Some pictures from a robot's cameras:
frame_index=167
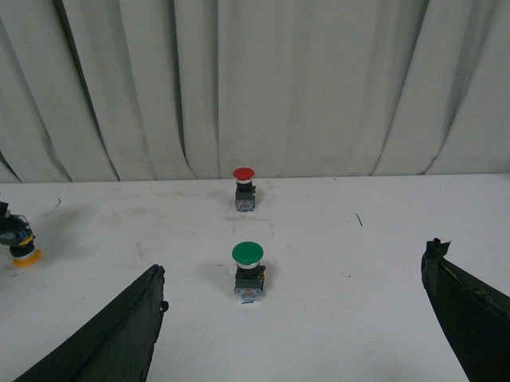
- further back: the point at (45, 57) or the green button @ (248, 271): the point at (45, 57)
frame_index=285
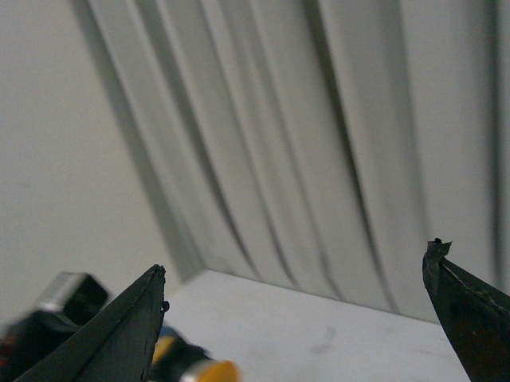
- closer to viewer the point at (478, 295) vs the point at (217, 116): the point at (478, 295)
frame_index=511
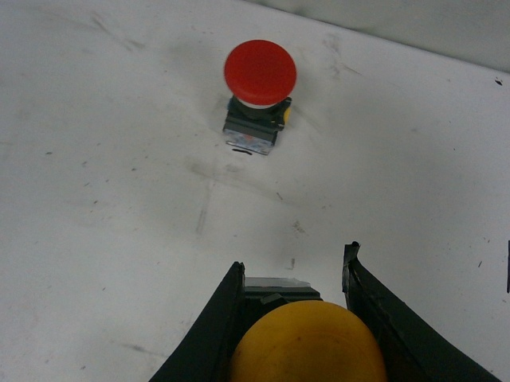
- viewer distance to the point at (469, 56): 261 mm
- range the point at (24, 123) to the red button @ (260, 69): 182 mm
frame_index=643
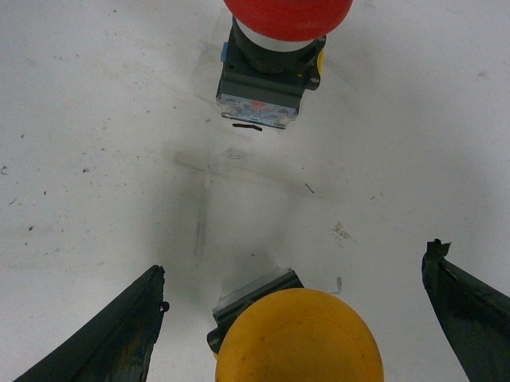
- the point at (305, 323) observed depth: 71 mm
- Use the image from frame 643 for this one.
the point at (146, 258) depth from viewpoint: 141 mm
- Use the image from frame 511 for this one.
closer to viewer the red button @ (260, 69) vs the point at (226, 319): the point at (226, 319)
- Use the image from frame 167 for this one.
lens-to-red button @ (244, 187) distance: 574 mm
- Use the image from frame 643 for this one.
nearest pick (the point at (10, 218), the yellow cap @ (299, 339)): the yellow cap @ (299, 339)
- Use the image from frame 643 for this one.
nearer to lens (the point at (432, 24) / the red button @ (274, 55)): the red button @ (274, 55)
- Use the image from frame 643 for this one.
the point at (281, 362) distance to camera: 68 mm
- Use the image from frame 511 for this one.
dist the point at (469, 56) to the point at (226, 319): 300 mm
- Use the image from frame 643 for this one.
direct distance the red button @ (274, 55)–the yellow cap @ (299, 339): 83 mm
